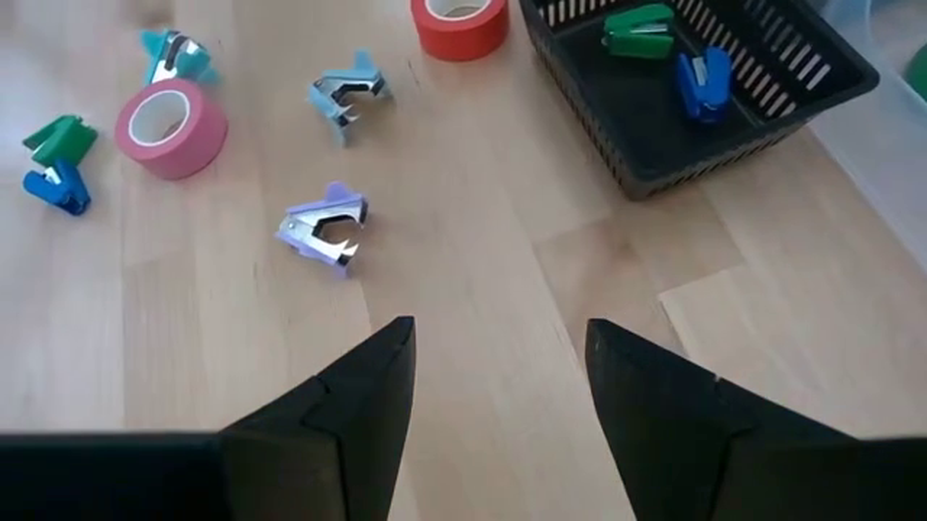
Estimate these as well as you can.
To carry something from the pink tape roll @ (171, 123) over to the blue stapler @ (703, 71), which direction in the camera image does the arm travel, right or left?
[A] left
[B] right
[B] right
Which direction word would guide someone correctly about where the pink tape roll @ (171, 123) is relative to the blue stapler, right or left?
[A] right
[B] left
[B] left
Would a gripper entering from the right border of the photo reach the black basket @ (803, 71) sooner than one entering from the left border?
[A] yes
[B] no
[A] yes
